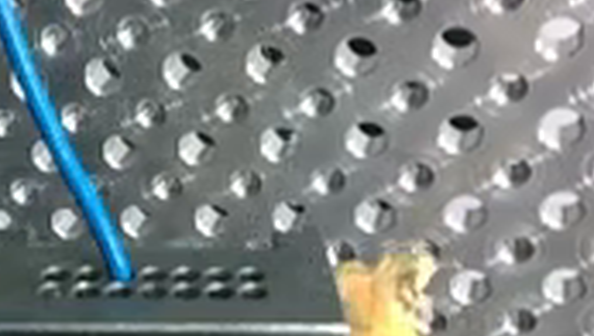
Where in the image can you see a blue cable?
(15,49)

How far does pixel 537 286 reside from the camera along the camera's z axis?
0.248 meters

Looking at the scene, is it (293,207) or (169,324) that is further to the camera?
(293,207)

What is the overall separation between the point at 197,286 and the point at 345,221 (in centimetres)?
13.1

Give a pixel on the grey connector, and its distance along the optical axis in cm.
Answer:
(152,324), 11.2 cm

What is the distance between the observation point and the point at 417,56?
22.7 centimetres

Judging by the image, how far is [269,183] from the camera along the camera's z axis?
248 millimetres

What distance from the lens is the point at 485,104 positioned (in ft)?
0.751

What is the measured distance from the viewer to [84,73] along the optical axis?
0.799 ft

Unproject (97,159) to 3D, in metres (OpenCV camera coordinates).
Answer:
(-0.050, -0.002, 0.254)

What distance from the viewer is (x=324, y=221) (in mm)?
250

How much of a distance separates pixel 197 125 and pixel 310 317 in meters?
0.134

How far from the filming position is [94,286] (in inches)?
4.68

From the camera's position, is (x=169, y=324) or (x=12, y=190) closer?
(x=169, y=324)

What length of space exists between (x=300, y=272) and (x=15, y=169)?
155mm

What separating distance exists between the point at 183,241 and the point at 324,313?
0.148 metres

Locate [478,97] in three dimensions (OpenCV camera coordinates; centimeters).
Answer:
(3.8, -1.5, 22.9)

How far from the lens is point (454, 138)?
235 mm

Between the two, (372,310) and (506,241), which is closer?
(372,310)
